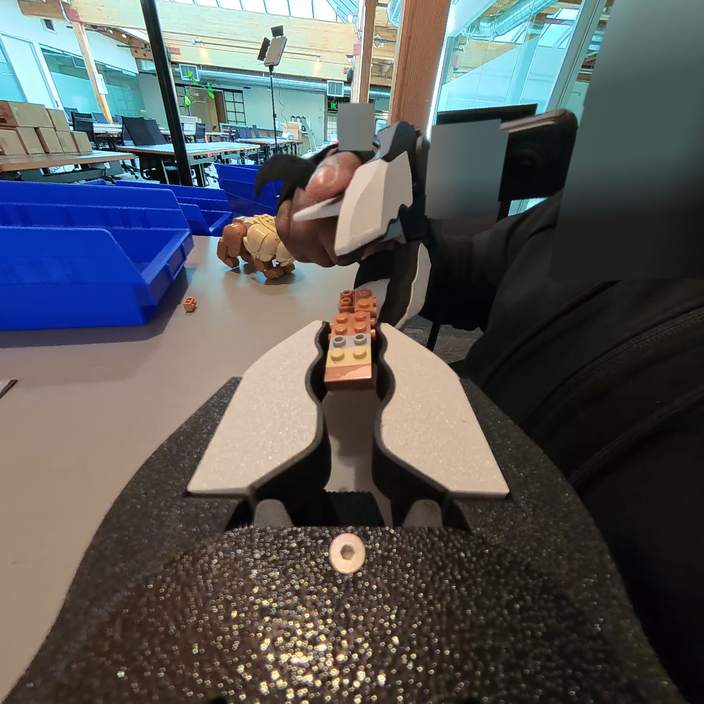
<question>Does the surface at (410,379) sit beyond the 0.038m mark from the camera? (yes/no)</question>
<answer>Yes</answer>
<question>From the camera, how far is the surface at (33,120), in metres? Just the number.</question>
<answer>1.977</answer>
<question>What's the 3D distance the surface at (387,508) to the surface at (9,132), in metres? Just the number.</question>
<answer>3.108</answer>
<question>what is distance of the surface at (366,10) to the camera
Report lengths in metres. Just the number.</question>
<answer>4.173</answer>
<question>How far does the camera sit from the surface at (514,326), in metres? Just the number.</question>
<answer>0.227</answer>
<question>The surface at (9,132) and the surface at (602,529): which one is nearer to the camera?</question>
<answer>surface at (602,529)</answer>
